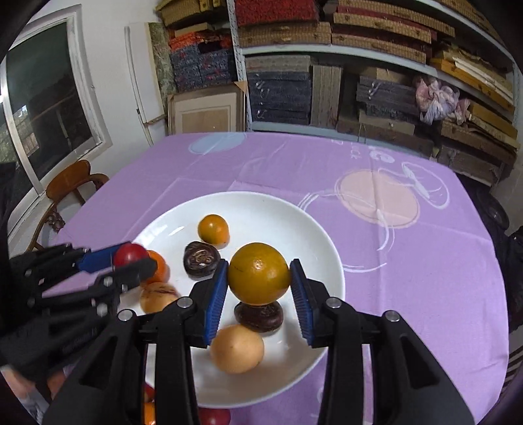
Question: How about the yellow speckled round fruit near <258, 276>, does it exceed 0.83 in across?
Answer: Yes.

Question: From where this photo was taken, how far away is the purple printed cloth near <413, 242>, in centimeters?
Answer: About 22.6 cm.

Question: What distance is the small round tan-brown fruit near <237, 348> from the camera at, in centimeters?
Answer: About 13.3 cm.

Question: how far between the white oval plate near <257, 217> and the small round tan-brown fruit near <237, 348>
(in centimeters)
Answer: About 17.0 cm.

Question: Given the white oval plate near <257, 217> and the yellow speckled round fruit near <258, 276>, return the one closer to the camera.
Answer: The yellow speckled round fruit.

